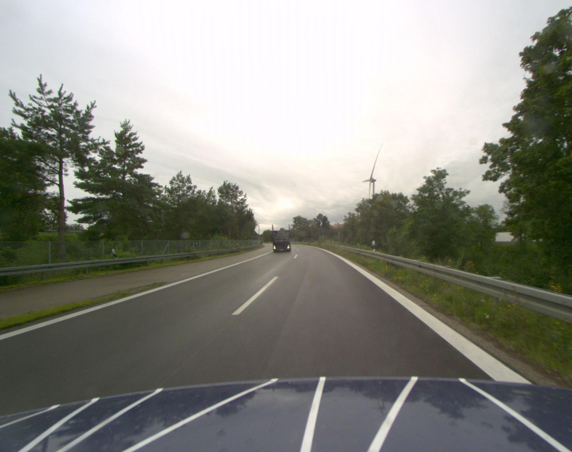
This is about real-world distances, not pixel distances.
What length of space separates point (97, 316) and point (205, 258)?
20.5 meters

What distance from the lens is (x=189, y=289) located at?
10634 millimetres

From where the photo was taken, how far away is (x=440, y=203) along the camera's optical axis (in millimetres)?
26420

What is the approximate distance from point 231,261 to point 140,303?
619 inches

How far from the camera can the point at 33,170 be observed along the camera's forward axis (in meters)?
18.3

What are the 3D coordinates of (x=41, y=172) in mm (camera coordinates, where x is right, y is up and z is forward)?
(-14225, 3069, 18581)

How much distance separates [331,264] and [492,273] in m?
29.7

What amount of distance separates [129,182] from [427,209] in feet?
95.9

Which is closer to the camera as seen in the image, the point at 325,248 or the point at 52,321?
the point at 52,321

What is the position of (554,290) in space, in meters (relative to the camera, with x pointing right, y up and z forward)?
(27.59, -6.62, 23.88)

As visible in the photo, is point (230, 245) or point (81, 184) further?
point (230, 245)

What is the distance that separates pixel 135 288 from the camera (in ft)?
37.7

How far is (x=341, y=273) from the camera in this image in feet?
40.3

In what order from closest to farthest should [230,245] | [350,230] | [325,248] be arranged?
[230,245], [325,248], [350,230]

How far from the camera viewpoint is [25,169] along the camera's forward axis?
55.9ft

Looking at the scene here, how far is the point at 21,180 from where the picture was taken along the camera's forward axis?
1603 centimetres

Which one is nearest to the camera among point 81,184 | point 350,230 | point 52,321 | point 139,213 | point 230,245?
point 52,321

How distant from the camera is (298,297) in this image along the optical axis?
793 cm

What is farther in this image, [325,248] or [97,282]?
[325,248]

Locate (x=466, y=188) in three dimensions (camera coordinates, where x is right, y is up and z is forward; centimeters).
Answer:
(1982, 406, 2744)

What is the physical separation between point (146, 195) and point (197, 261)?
7320 millimetres

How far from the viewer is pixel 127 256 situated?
1799 cm

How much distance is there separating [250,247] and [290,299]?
4051 cm
